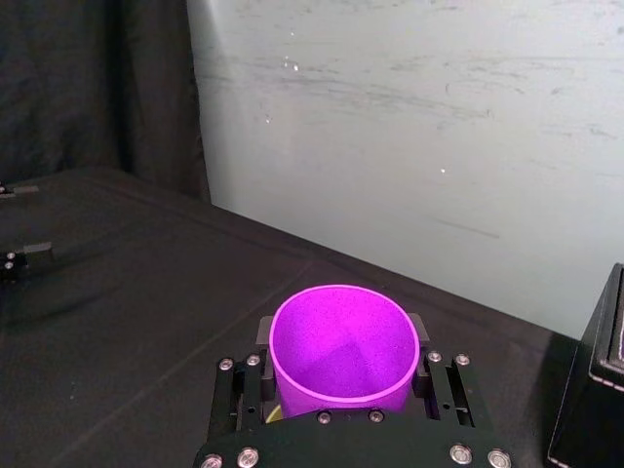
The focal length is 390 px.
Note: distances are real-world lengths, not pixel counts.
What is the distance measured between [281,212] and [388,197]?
0.298 metres

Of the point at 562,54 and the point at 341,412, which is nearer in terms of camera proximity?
the point at 341,412

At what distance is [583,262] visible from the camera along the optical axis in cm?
55.0

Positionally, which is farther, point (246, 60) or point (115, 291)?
point (246, 60)

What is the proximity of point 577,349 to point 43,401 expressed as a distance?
0.426 metres

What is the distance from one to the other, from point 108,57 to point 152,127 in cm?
14.7

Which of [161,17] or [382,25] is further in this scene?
[161,17]

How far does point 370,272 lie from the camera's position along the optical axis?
43.7 centimetres

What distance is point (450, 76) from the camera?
1.864 ft

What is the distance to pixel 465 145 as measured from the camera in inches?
23.31

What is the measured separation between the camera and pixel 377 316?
0.594ft

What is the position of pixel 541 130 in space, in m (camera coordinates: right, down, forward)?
(0.308, -0.150, 0.520)

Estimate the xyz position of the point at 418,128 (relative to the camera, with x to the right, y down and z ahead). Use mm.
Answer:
(169, -184, 629)

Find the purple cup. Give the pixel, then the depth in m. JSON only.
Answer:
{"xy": [344, 350], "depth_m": 0.193}

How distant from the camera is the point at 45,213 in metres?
0.575

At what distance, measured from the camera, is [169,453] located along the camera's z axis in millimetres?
249

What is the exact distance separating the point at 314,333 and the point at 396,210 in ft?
1.831

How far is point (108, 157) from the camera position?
79.2 centimetres
